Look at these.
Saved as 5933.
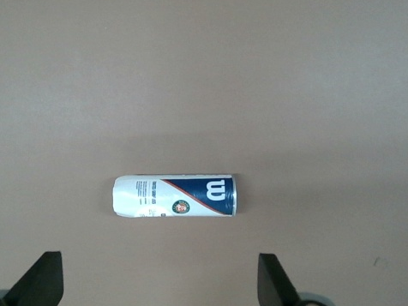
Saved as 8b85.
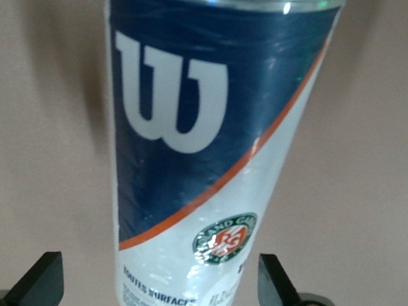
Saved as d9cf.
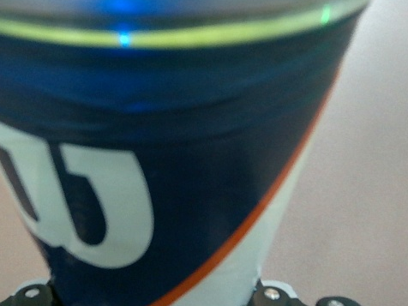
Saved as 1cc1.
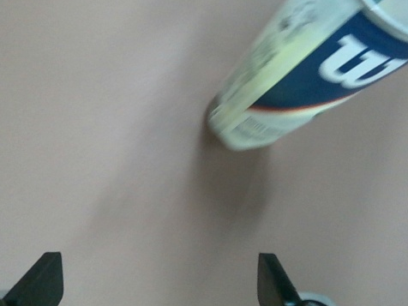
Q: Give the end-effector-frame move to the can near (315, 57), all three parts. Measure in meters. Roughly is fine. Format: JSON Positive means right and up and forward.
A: {"right_m": 0.09, "up_m": 0.11, "forward_m": 0.04}
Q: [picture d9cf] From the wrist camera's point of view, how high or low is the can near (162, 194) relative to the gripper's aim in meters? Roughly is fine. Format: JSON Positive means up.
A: {"up_m": 0.06}
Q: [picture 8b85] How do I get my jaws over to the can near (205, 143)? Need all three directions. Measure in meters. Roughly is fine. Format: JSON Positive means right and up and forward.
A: {"right_m": 0.02, "up_m": 0.07, "forward_m": -0.06}
